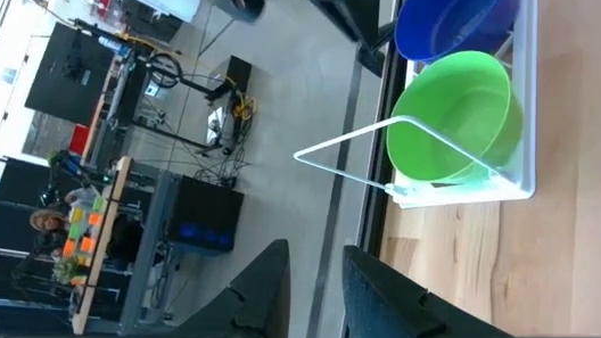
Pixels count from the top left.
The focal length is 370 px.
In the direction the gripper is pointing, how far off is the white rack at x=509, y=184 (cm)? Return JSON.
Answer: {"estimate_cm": 17.9}
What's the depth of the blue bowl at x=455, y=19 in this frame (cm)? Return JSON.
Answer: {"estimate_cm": 39.0}
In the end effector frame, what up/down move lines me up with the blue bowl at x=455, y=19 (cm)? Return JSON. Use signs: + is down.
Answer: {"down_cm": -9.9}
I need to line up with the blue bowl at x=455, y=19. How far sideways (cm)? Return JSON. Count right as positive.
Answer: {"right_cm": 17.3}
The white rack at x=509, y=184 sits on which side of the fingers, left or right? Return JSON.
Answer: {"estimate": "right"}
